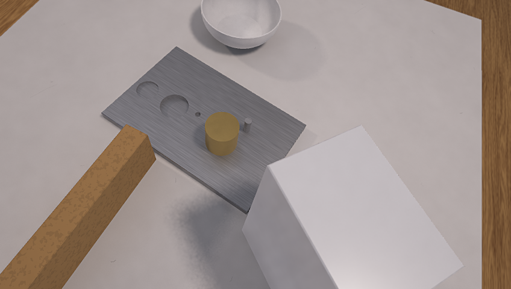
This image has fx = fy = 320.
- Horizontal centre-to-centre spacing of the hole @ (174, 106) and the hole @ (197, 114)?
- 1.2 inches
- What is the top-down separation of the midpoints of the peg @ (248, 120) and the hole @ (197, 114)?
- 2.4 inches
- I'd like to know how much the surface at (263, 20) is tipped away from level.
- 43°
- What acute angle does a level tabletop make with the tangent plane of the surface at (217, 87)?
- 0°
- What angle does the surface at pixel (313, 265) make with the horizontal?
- 90°
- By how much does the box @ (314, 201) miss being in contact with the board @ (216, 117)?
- 0.5 inches
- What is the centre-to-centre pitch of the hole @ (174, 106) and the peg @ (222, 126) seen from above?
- 2.9 inches
